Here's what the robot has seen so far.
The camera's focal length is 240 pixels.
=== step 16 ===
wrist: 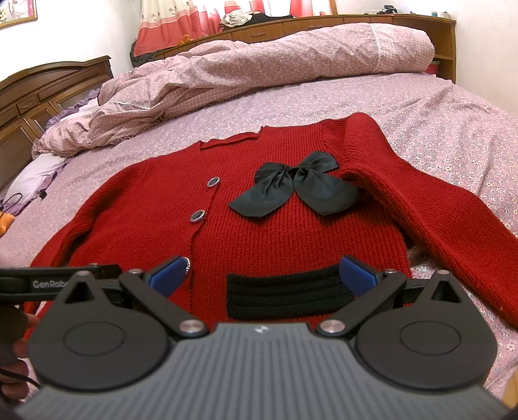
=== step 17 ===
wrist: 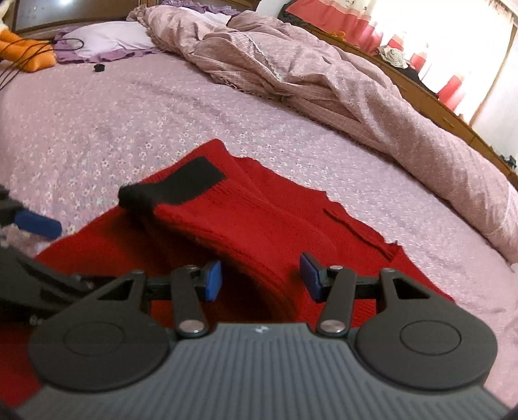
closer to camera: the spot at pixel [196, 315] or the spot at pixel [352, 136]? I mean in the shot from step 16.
the spot at pixel [196, 315]
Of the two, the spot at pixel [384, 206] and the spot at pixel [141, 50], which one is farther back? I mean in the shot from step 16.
the spot at pixel [141, 50]
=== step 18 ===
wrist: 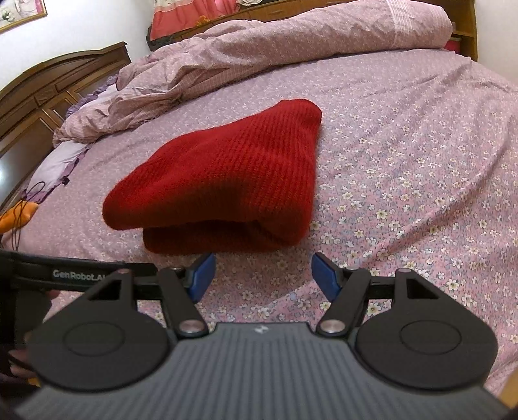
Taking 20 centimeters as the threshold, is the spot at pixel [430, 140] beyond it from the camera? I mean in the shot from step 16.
yes
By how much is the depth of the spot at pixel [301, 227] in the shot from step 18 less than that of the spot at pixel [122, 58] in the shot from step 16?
170.5 centimeters
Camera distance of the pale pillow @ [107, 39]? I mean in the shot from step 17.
53.4 centimeters
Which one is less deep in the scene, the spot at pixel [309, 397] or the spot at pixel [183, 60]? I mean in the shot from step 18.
the spot at pixel [309, 397]
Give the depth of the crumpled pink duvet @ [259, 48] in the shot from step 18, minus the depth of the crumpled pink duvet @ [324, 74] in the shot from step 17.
13.4 centimeters
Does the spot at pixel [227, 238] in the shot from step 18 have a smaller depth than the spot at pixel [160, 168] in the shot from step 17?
yes
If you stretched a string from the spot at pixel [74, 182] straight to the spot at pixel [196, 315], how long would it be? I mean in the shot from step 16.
63.2 centimeters
